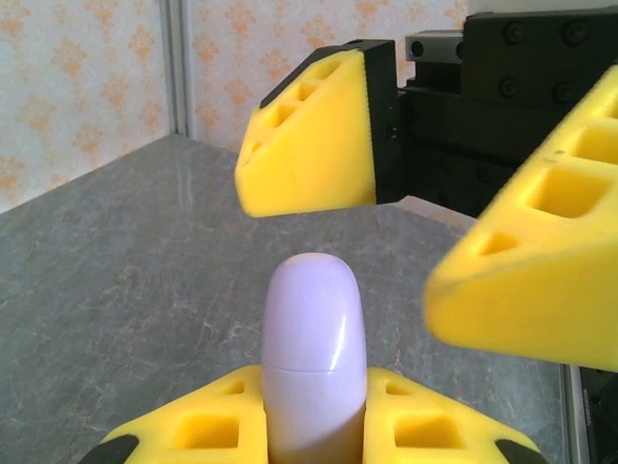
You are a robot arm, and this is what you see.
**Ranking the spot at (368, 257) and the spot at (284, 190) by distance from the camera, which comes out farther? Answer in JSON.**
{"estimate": "spot at (368, 257)"}

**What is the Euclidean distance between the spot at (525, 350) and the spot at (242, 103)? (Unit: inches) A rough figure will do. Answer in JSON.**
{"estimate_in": 30}

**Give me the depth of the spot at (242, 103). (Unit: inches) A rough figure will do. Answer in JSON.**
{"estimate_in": 30}

